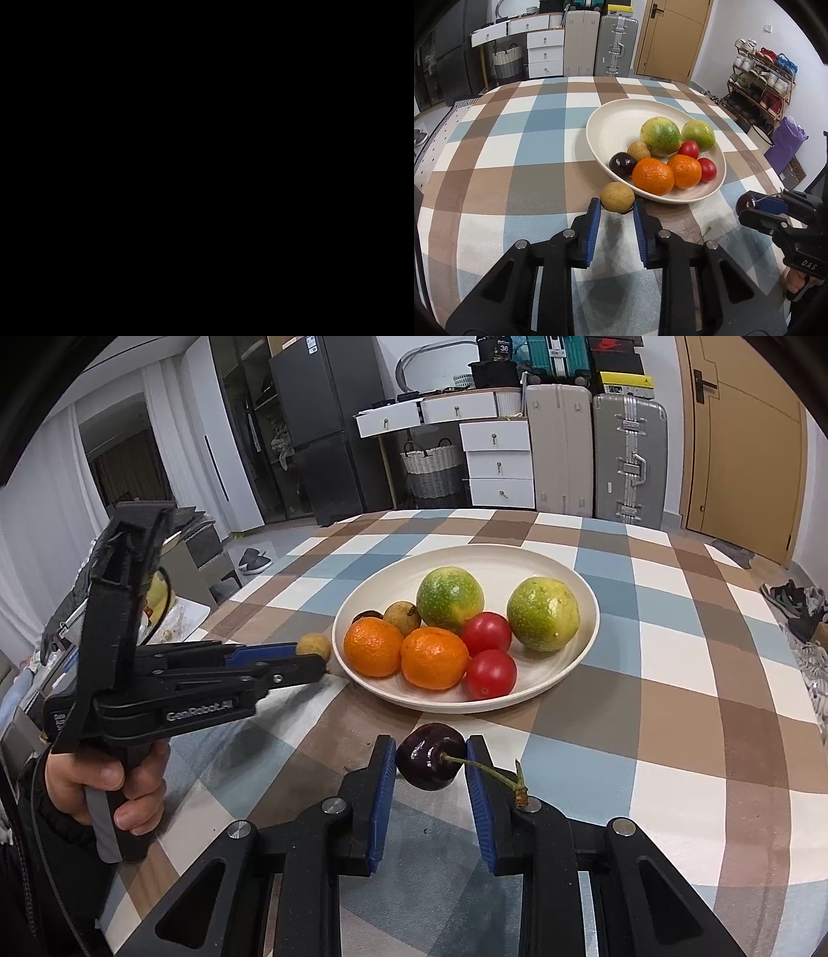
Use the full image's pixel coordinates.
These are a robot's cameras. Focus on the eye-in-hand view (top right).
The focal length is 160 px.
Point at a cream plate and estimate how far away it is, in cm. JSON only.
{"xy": [610, 122], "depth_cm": 26.5}
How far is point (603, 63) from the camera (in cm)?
141.5
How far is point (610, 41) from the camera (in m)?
1.24
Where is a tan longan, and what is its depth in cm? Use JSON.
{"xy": [617, 197], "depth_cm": 13.2}
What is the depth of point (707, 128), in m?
0.21
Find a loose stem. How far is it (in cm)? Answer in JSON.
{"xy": [705, 231], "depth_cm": 15.8}
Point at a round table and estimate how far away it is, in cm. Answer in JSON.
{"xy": [492, 165], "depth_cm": 17.8}
